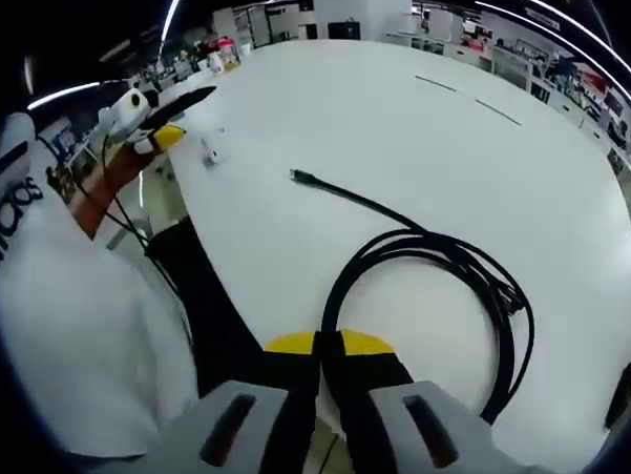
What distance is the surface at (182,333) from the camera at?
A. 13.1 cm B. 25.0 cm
B. 25.0 cm
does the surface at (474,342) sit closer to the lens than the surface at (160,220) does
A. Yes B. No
A. Yes
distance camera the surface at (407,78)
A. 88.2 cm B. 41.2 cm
B. 41.2 cm
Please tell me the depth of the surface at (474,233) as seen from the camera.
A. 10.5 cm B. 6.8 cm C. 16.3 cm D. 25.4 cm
C. 16.3 cm
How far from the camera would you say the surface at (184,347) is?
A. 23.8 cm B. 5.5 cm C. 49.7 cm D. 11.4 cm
A. 23.8 cm
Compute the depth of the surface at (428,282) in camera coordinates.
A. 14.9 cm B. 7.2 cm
A. 14.9 cm
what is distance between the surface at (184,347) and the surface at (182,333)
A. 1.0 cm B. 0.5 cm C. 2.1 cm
C. 2.1 cm
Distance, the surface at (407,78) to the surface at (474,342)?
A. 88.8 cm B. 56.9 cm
B. 56.9 cm
